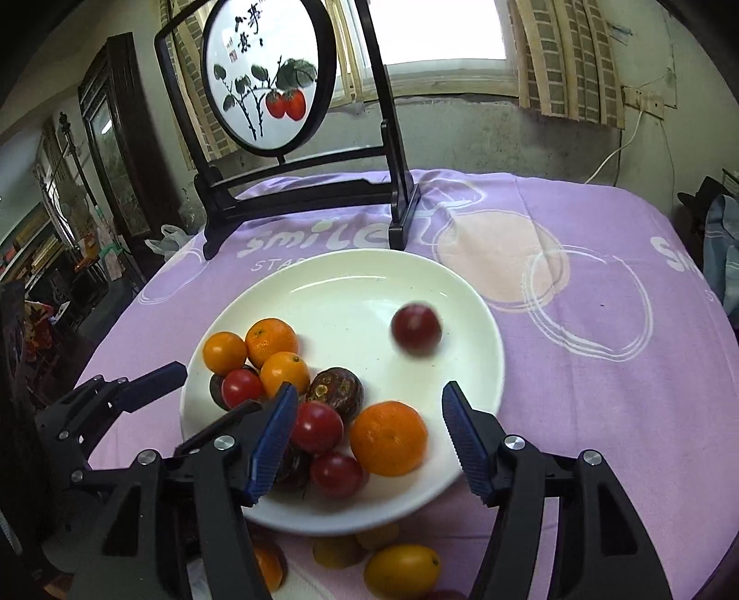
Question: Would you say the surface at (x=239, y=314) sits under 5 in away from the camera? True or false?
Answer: false

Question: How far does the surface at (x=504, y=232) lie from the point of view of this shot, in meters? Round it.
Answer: 0.29 m

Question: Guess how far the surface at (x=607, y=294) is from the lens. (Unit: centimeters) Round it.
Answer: 20 cm

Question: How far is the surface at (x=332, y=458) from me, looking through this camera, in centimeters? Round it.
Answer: 14 cm

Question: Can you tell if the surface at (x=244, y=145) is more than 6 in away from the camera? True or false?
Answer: true

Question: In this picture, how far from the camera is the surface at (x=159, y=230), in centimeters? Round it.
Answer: 114 cm

